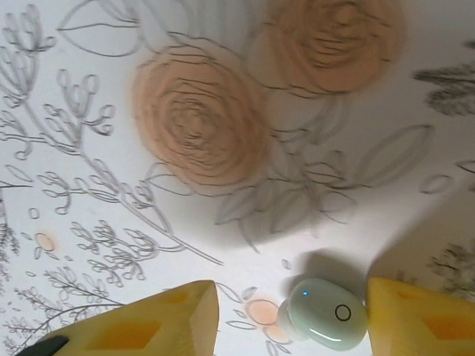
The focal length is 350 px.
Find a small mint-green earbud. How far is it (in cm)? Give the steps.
Location: (322, 311)
Edge pixels: (317, 342), (332, 283)
Apparent size = √((332 − 317)² + (342 − 283)²) = 61 px
Physical size ≈ 1.6 cm
Depth = focal length × physical size / apparent size = 350 × 1.6 / 61 = 9.2 cm
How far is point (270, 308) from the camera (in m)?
0.111
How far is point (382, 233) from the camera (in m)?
0.086
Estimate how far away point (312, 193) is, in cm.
8.8
